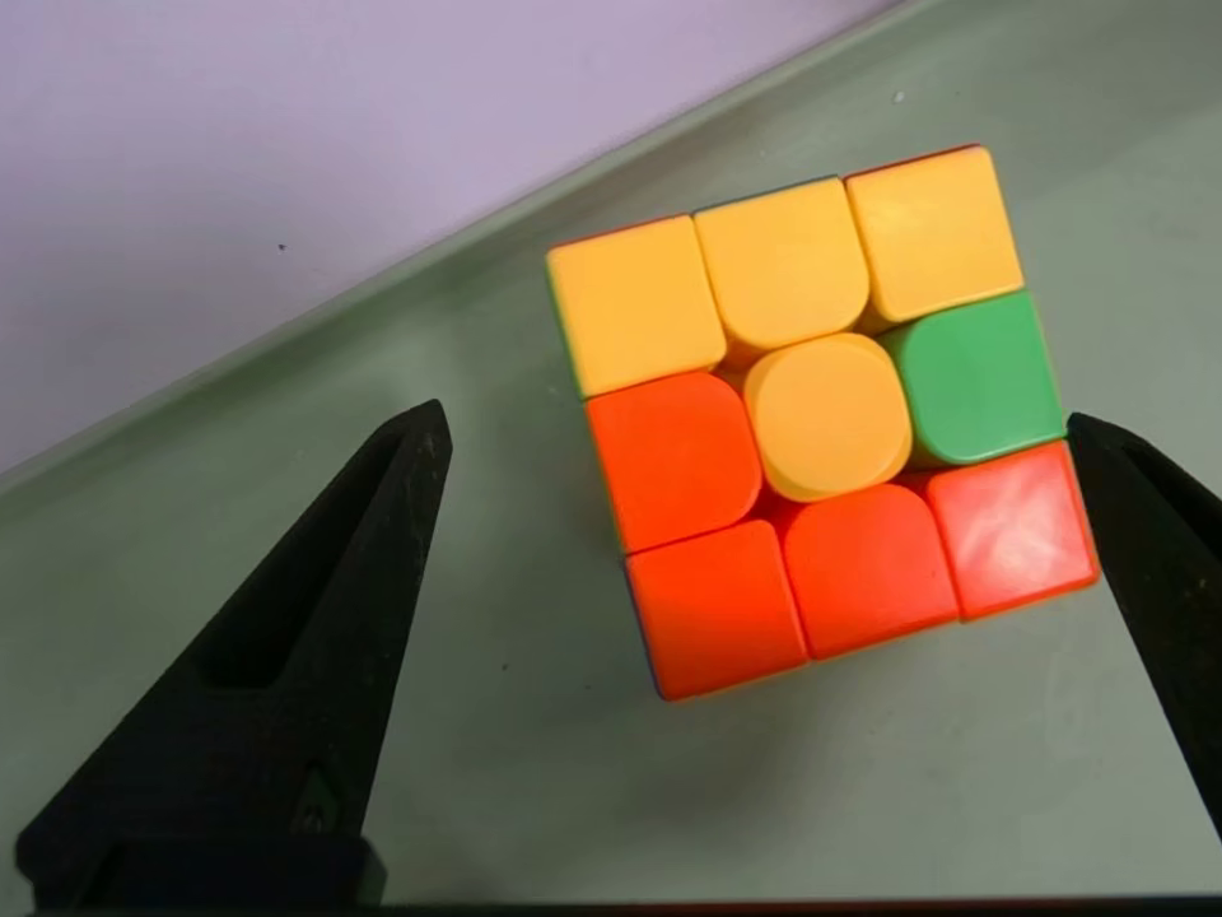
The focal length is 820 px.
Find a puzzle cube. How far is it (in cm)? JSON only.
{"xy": [859, 561], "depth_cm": 9.8}
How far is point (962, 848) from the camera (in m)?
0.152
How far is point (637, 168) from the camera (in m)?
0.154
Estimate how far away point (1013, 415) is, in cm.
9.9
